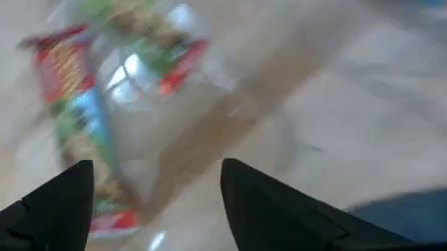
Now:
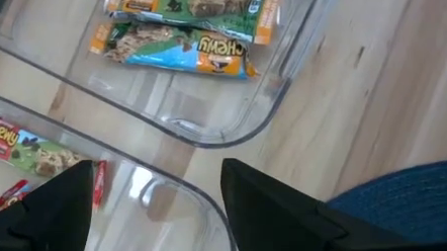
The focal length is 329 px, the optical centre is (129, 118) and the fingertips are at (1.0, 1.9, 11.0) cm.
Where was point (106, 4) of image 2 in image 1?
out of view
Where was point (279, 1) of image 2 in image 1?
out of view
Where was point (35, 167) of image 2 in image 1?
[108, 14]
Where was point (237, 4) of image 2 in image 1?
out of view
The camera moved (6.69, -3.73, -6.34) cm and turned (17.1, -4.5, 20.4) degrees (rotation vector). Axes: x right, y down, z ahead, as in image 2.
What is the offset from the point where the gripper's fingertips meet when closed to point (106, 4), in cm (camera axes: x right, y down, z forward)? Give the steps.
In image 1: out of view, so can't triangulate
Depth ≈ 28.1 cm
Right of the camera = (x - centre x) * depth / focal length = (106 - 129) * 28.1 / 329 = -2.0 cm
Down from the camera = (y - centre y) * depth / focal length = (4 - 118) * 28.1 / 329 = -9.7 cm
Offset = (right, down, depth) - fingertips = (-2.0, -9.7, 28.1) - (1.0, 1.9, 11.0) = (-3.0, -11.6, 17.1) cm
Between the fingers? no
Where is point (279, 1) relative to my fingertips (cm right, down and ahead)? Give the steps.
In image 1: out of view, so can't triangulate
Depth ≈ 23.2 cm
Right of the camera ≈ 10.7 cm
Down from the camera ≈ -8.4 cm
Offset = (right, down, depth) - fingertips = (10.7, -8.4, 23.2) - (1.0, 1.9, 11.0) = (9.7, -10.3, 12.2) cm
Between the fingers? no
